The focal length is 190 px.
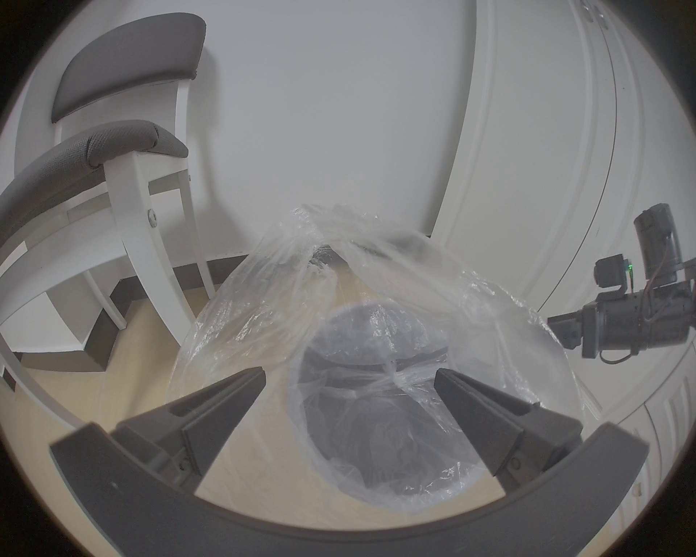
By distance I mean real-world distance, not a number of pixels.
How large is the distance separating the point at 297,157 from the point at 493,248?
59.1 centimetres

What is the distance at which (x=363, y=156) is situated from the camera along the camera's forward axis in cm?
54.2

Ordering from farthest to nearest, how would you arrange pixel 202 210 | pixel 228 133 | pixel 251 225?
pixel 251 225
pixel 202 210
pixel 228 133

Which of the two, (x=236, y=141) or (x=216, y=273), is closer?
(x=236, y=141)

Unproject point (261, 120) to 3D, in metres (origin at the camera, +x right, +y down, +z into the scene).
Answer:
(-0.222, -0.407, 0.364)

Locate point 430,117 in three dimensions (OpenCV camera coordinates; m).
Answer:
(0.305, -0.603, 0.528)

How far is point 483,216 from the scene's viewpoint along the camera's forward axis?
1.376 feet

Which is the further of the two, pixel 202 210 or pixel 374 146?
pixel 374 146

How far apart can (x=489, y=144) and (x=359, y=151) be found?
0.38 m

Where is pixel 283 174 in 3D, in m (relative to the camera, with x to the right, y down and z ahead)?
(-0.185, -0.300, 0.478)

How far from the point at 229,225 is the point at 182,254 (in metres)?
0.18

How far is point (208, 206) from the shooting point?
43.0 cm

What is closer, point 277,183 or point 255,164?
point 255,164

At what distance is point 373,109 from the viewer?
1.490 ft

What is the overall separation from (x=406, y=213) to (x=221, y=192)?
692mm

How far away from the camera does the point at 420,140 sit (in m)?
0.58

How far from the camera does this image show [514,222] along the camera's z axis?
34.5 centimetres

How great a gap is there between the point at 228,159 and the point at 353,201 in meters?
0.41

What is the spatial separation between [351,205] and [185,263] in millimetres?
586

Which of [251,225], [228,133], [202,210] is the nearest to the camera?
[228,133]

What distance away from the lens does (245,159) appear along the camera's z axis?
0.41 metres

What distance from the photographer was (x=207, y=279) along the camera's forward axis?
47.4 cm

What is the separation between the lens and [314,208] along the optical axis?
582 millimetres
